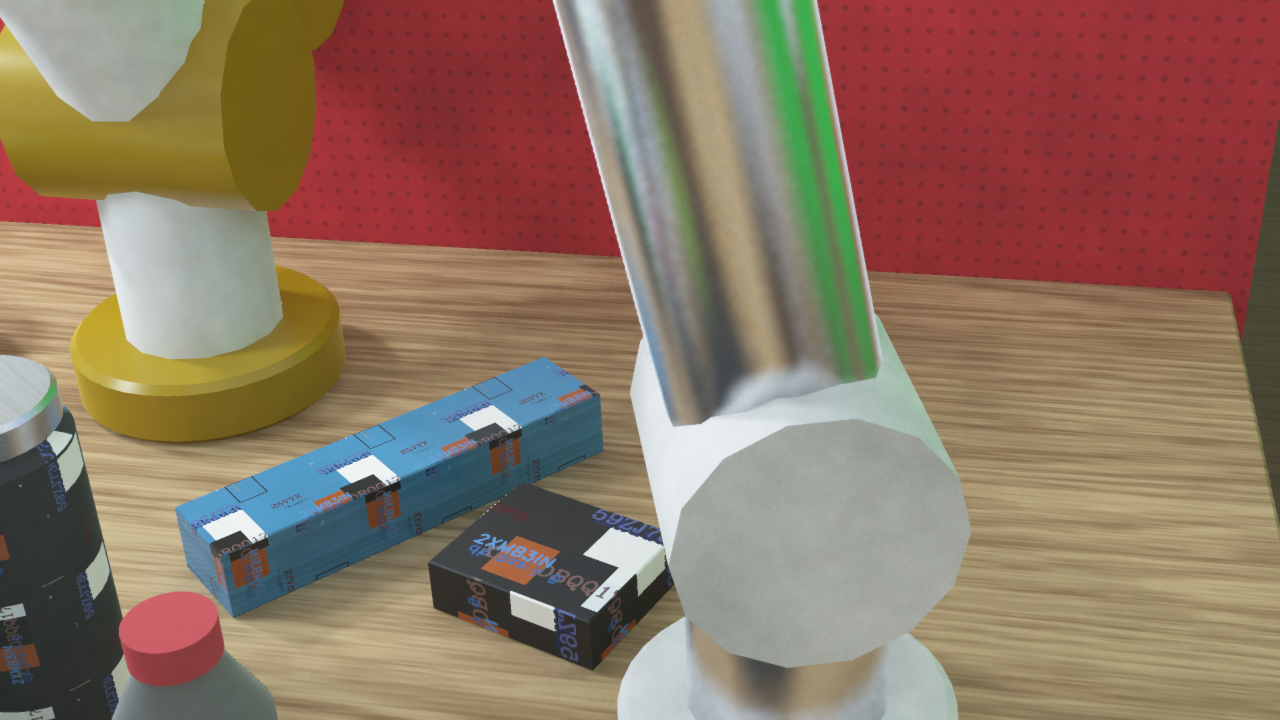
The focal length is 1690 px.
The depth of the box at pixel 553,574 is 716 millimeters.
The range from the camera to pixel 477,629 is 728 millimeters.
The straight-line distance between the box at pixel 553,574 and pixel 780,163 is 284 millimeters.
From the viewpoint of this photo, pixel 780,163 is 486 millimeters away.
